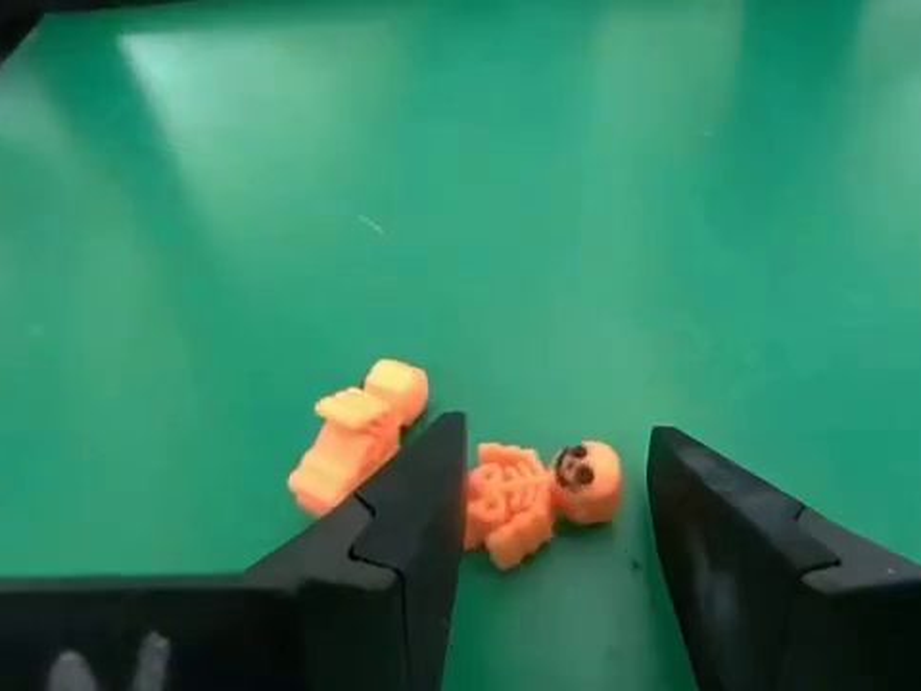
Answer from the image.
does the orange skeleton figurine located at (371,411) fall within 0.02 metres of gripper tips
nope

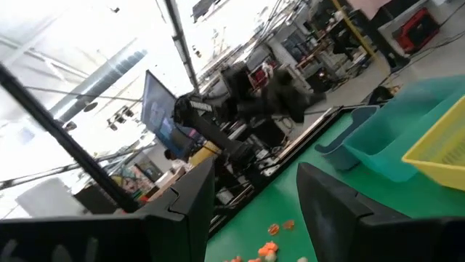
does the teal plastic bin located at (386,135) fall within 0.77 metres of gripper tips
yep

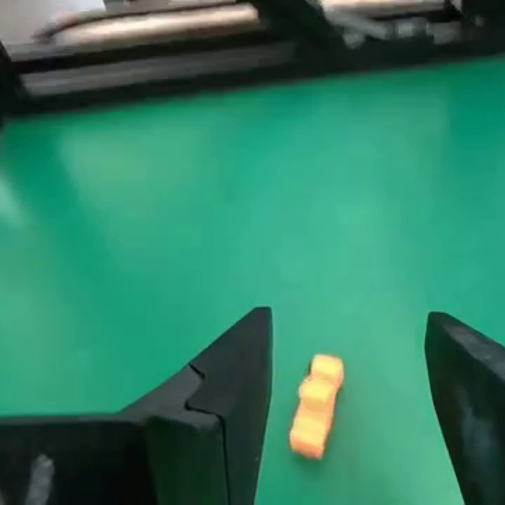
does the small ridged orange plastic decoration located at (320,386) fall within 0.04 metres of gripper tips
nope

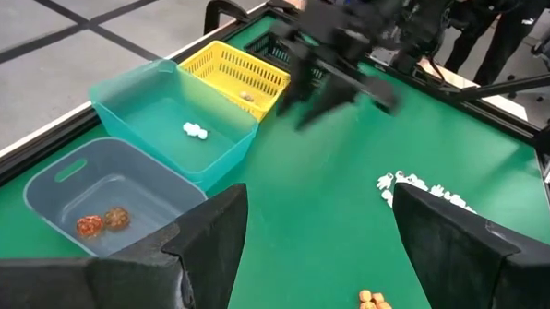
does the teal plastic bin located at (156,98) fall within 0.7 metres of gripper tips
yep

